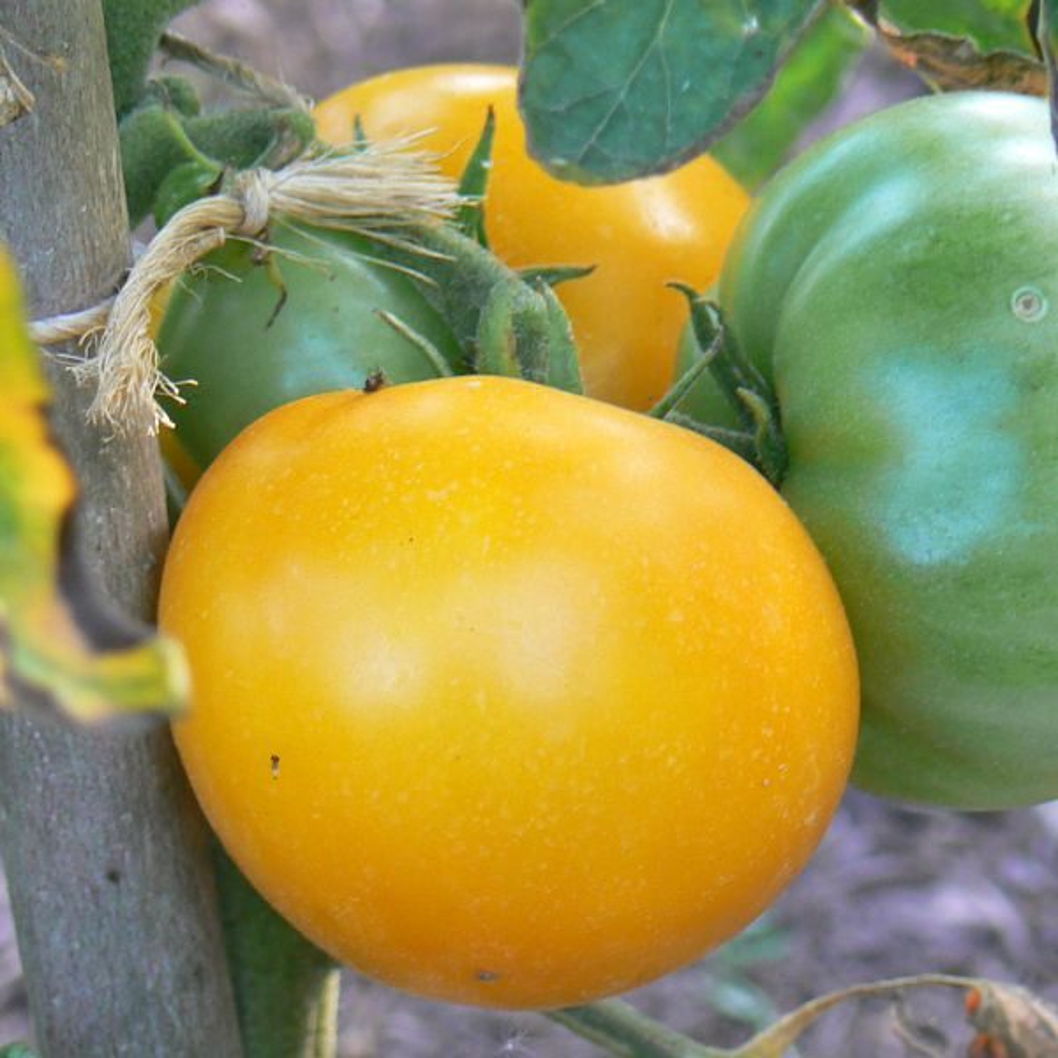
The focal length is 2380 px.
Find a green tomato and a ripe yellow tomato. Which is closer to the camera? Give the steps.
Green tomato: pixel (290, 330), depth ≈ 28.6 cm
Ripe yellow tomato: pixel (505, 685), depth ≈ 23.9 cm
Compare the depths: 23.9 < 28.6
Answer: ripe yellow tomato
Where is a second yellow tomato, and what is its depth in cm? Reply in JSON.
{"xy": [566, 219], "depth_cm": 31.8}
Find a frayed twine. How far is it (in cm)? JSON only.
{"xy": [217, 219], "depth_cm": 26.8}
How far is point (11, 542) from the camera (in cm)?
16.7
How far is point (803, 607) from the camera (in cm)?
25.7
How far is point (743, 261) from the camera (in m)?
0.31
